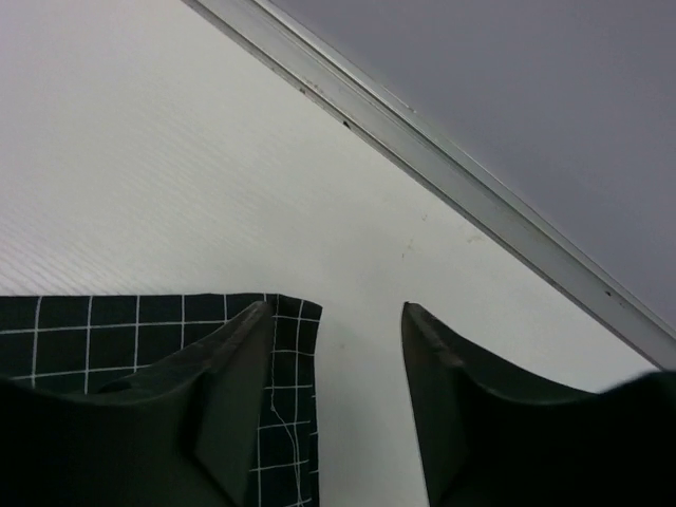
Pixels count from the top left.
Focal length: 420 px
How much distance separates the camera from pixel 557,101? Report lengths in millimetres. roughly 208 mm
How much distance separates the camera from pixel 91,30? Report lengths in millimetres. roughly 206 mm
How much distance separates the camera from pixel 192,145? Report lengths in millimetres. roughly 209 mm
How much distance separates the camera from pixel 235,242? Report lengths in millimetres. roughly 204 mm
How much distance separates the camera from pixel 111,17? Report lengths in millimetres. roughly 212 mm
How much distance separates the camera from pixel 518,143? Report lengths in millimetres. roughly 242 mm
